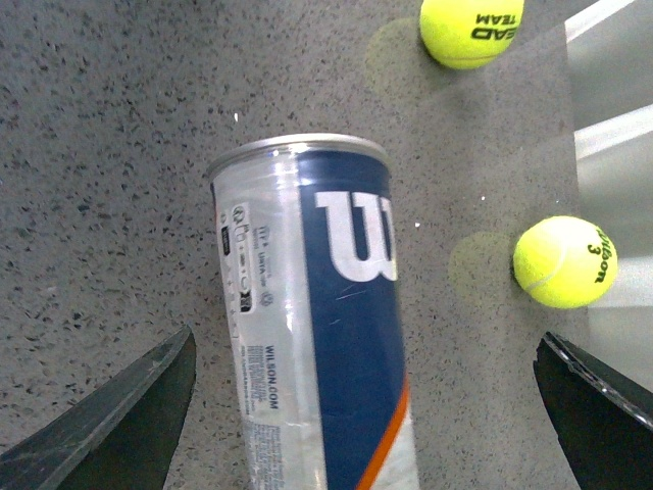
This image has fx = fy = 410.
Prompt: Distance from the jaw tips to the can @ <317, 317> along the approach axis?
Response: About 16 mm along the axis.

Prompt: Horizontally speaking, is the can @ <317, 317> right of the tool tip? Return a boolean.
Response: False

